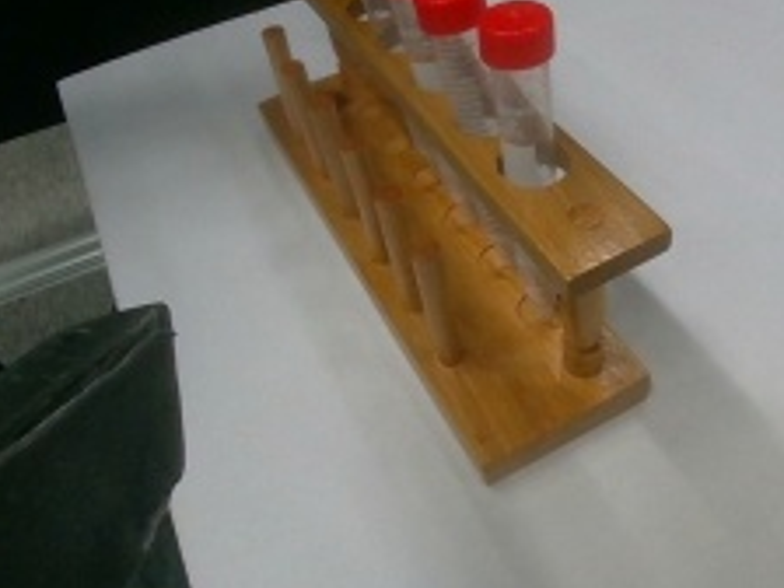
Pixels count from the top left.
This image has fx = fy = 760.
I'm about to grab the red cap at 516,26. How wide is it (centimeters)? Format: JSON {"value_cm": 1.9}
